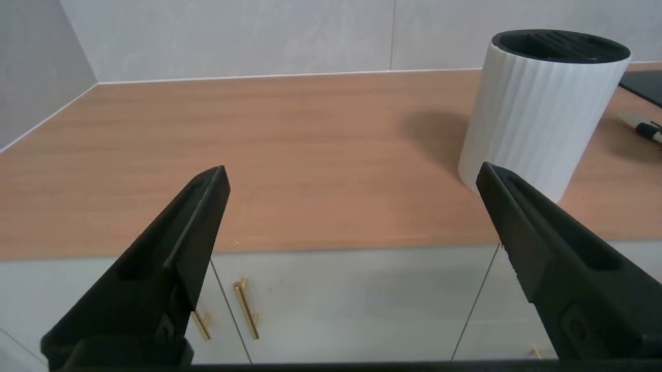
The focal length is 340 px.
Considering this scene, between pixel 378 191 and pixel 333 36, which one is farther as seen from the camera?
pixel 333 36

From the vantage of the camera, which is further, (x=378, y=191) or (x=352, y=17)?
(x=352, y=17)

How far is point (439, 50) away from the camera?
0.884 metres

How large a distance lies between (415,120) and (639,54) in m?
0.770

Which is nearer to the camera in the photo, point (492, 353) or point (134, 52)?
point (492, 353)

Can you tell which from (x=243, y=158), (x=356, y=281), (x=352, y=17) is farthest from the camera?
(x=352, y=17)

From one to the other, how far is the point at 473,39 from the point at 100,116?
3.034ft

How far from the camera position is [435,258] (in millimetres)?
461

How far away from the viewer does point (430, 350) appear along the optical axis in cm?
66.5

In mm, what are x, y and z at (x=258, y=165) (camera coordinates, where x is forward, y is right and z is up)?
(562, -120, 38)

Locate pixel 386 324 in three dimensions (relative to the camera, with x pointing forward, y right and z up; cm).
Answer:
(58.2, 9.8, -23.8)

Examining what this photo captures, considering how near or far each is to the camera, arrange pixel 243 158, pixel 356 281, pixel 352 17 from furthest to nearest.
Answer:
pixel 352 17, pixel 243 158, pixel 356 281

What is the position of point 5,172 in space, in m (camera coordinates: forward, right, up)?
(0.566, -0.558, 0.028)

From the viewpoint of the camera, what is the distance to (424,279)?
0.495 meters

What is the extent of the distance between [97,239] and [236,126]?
33.3 centimetres

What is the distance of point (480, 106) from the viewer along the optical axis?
0.444 metres

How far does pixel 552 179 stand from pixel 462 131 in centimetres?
23.3

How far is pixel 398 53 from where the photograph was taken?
88.7 cm

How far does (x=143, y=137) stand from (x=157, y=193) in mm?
206

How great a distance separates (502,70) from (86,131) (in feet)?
2.498

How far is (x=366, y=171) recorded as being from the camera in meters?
0.541

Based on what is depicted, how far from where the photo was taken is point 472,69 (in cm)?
92.0

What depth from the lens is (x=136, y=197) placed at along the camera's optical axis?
1.640 ft
